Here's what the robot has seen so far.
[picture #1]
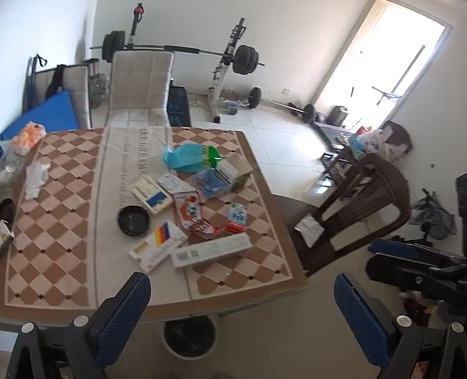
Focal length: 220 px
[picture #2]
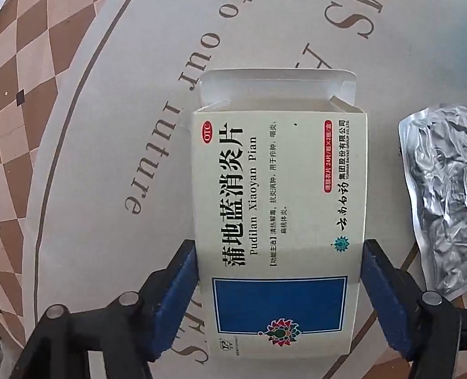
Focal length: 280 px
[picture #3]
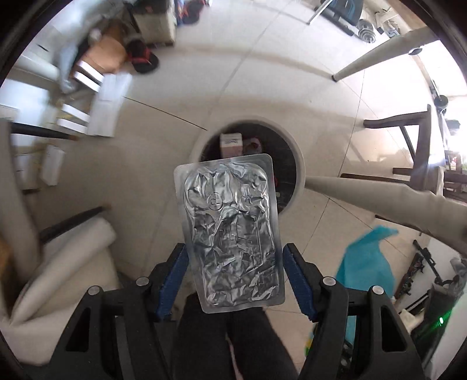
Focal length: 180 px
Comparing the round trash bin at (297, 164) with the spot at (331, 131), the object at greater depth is the spot at (331, 131).
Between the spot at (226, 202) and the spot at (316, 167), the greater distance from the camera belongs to the spot at (316, 167).
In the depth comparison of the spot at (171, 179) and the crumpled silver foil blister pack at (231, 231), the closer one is the crumpled silver foil blister pack at (231, 231).
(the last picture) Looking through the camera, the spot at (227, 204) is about 12 centimetres away.
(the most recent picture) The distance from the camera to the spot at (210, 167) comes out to 13 centimetres.
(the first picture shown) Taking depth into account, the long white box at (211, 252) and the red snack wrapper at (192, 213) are 14 centimetres apart.
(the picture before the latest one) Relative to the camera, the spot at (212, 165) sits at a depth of 10 centimetres.
